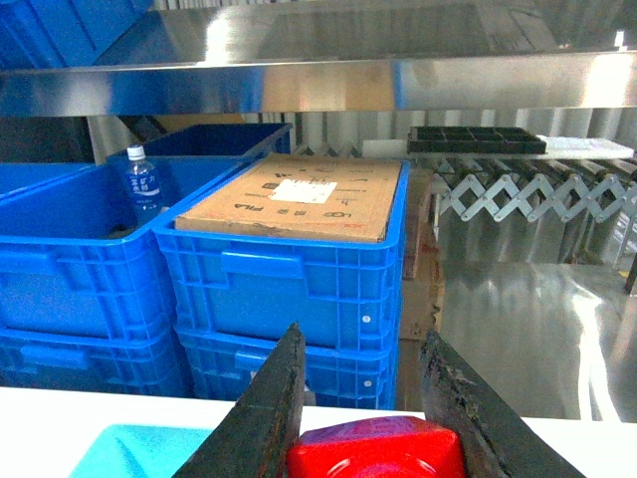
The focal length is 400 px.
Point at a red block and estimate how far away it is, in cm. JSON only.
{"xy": [373, 448], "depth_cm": 7.2}
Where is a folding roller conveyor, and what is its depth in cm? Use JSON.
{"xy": [538, 181], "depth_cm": 127.9}
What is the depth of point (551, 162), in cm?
137.7
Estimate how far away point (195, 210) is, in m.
0.56
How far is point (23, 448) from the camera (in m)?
0.47
